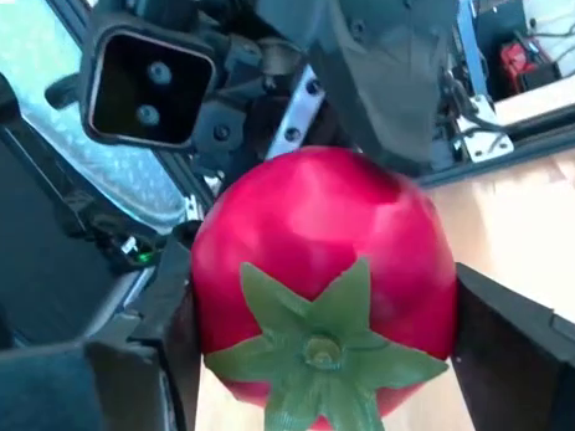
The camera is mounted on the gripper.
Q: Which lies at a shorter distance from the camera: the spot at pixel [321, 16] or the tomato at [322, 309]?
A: tomato at [322, 309]
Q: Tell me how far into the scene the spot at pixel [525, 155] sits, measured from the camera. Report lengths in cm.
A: 50.2
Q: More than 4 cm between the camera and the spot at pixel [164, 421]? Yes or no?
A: yes
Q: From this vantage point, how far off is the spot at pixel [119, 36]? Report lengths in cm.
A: 14.2
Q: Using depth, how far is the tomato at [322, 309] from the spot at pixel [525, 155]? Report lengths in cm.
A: 52.2
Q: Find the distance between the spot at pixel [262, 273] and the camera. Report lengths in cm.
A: 8.3
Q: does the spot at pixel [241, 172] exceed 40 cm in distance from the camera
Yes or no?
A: no
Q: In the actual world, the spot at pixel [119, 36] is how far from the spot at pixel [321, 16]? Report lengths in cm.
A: 7.7
